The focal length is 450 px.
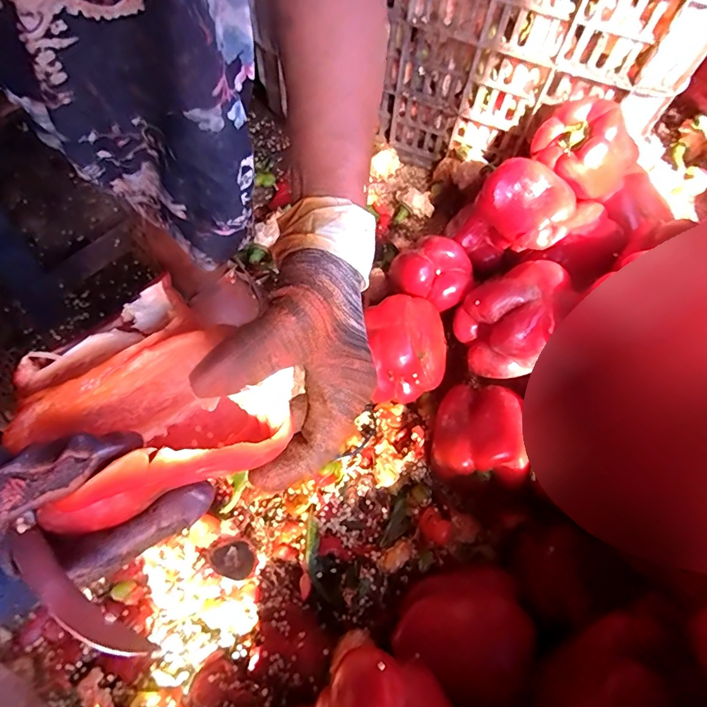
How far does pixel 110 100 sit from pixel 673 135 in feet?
2.70

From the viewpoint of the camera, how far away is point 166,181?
22.4cm

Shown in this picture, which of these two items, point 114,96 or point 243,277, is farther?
point 243,277

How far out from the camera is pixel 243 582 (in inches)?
15.13

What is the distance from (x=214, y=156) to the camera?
0.19 meters

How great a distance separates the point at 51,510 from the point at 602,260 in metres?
0.51

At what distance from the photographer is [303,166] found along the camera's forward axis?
0.28 metres

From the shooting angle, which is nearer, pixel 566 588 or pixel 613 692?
pixel 613 692

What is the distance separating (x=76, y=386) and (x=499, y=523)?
1.142 ft

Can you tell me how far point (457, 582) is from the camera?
1.150ft

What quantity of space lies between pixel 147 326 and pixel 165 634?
0.27 metres

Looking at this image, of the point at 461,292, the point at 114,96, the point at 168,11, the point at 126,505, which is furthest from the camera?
the point at 461,292

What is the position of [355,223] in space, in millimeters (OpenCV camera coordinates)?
(1, -73, 250)

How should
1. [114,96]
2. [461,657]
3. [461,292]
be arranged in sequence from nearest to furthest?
[114,96]
[461,657]
[461,292]

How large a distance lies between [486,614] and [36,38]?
1.267 ft

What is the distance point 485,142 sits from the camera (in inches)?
22.65

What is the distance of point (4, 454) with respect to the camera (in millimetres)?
197

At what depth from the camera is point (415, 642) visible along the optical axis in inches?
12.66

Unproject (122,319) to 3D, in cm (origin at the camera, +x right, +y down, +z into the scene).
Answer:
(-14.9, -2.2, 28.8)

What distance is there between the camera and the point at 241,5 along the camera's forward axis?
0.16m

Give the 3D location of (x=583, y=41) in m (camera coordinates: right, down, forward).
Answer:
(0.229, -0.310, 0.445)

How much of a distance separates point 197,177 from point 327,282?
0.254ft

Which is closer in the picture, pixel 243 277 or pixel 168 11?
pixel 168 11
